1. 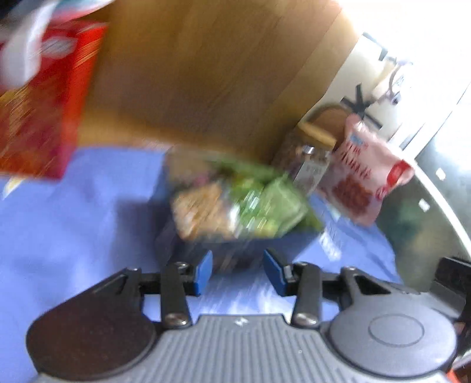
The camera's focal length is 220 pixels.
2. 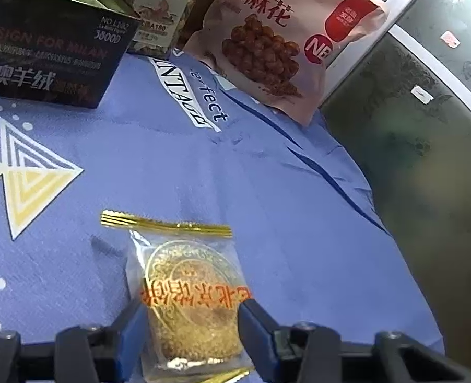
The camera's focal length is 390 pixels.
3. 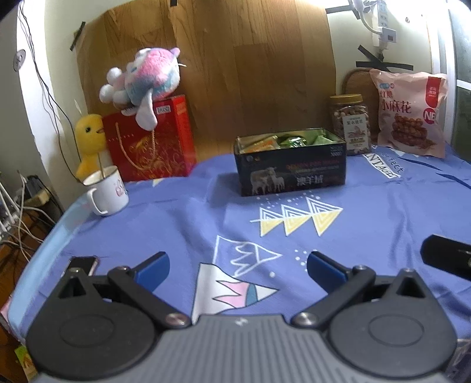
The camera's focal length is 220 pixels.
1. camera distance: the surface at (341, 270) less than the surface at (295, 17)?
Yes
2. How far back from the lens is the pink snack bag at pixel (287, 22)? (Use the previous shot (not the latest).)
About 48.3 centimeters
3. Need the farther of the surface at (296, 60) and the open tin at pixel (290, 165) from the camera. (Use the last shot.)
The surface at (296, 60)
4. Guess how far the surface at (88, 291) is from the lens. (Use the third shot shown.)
About 6.4 centimeters
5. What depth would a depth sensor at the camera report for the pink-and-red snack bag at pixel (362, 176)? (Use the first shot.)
About 46.4 centimeters
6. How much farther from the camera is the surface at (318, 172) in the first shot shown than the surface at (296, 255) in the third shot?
15.6 centimeters
